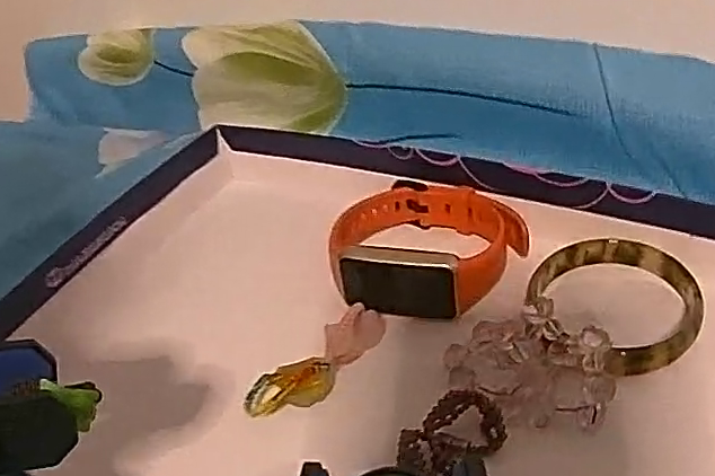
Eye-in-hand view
- Give the depth of the orange watch relative to the camera. In inches, please. Just the number.
= 9.2
- Do you know how wide the orange watch is, in inches? Just the number.
= 2.6
